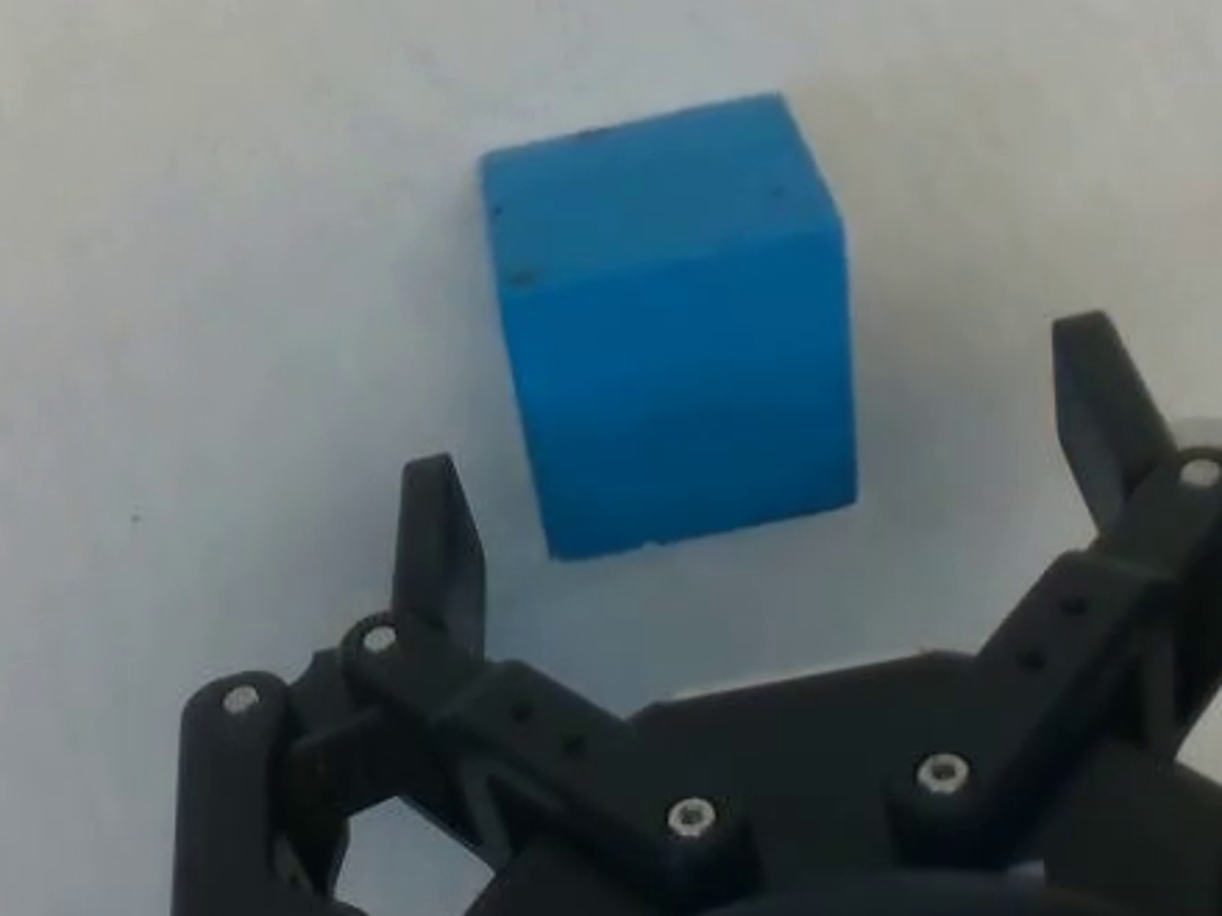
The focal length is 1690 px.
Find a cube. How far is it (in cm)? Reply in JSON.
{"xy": [669, 324], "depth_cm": 22.8}
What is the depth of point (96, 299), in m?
0.28
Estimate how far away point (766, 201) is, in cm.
22.7
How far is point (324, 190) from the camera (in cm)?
26.8
